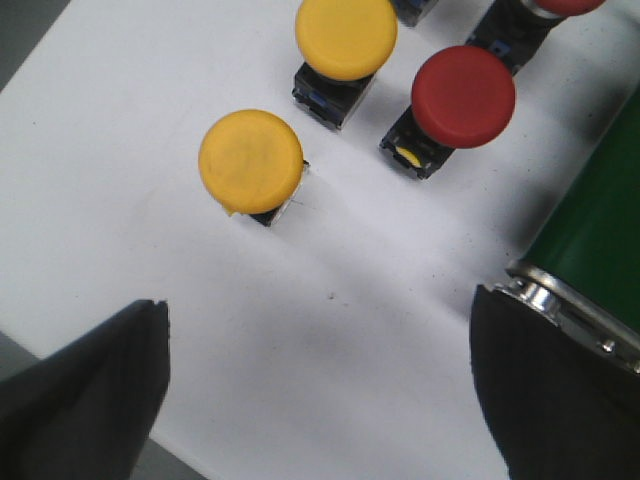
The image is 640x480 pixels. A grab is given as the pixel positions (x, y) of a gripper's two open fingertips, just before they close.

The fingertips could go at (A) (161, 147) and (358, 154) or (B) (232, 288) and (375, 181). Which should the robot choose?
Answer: A

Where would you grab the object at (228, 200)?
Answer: [[196, 212], [320, 136]]

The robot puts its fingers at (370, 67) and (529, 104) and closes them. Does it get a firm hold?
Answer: Yes

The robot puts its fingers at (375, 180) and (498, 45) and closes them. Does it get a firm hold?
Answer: Yes

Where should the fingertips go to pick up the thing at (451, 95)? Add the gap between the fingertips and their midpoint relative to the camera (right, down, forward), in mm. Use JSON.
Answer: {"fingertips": [[390, 70], [497, 165]], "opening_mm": 62, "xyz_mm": [53, -44, 213]}

